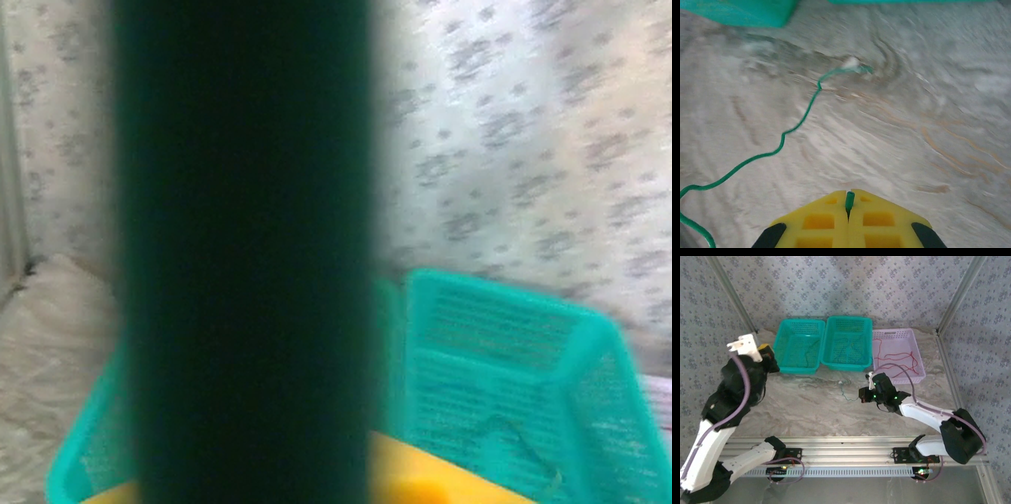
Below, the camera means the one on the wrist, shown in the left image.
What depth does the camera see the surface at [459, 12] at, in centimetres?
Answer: Roughly 55.9 cm.
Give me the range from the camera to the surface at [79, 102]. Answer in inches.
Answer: Roughly 24.6 in.
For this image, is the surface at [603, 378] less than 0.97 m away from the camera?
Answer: Yes.
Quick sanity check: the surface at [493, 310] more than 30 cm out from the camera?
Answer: Yes.
